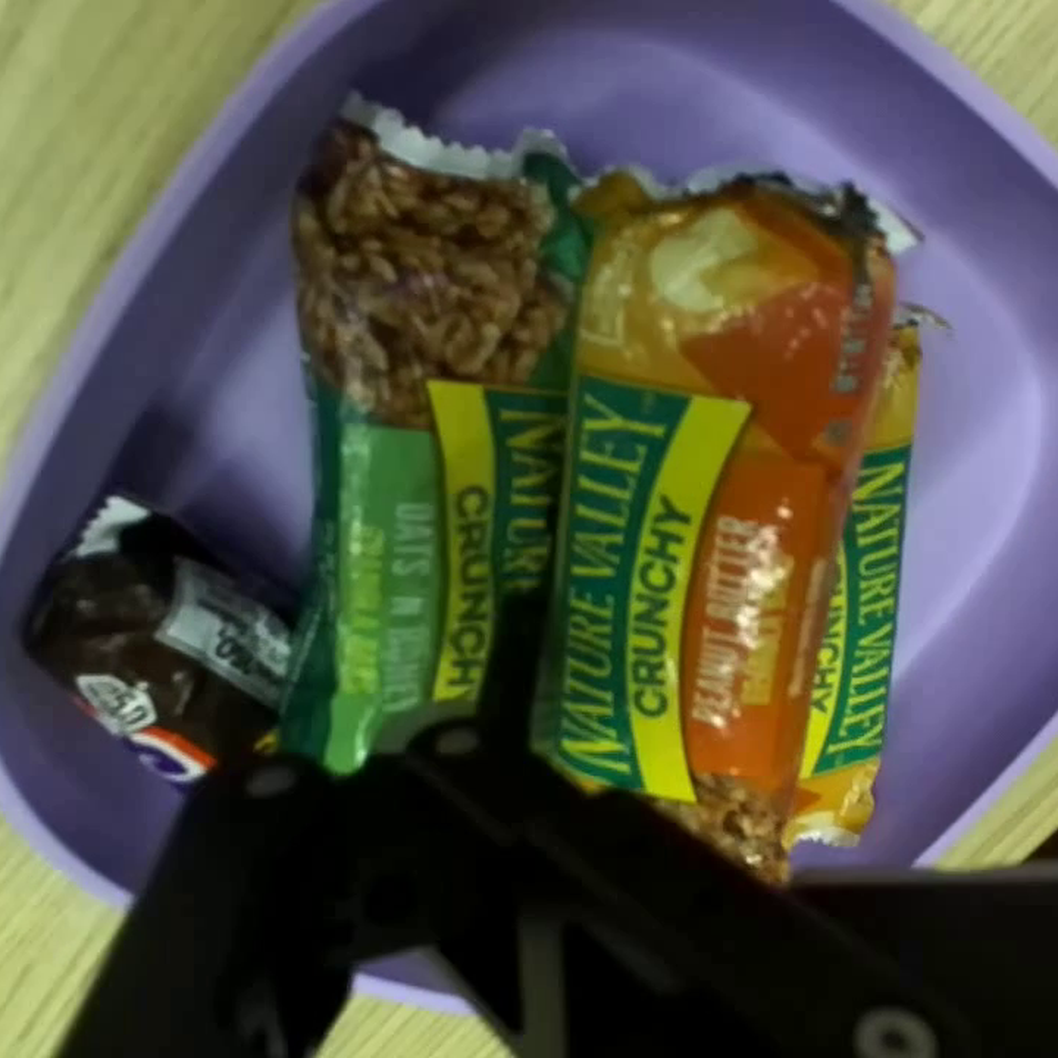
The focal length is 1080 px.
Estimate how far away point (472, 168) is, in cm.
14.1
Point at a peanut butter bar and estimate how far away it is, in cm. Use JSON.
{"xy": [772, 588], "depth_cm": 15.1}
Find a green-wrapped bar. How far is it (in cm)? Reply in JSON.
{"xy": [381, 544], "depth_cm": 14.9}
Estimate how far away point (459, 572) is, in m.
0.154
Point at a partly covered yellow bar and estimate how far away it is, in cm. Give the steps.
Pixel: (876, 588)
Edges: (826, 846), (921, 307)
Span in the image = √((921 - 826)² + (846 - 307)²) = 547 px
Real span ≈ 9.9 cm
Distance from the camera = focal length · real span / span in the image = 1080 · 9.9 / 547 = 19.5 cm
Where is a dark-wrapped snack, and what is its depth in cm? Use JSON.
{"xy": [153, 632], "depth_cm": 15.4}
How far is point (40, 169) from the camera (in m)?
0.151
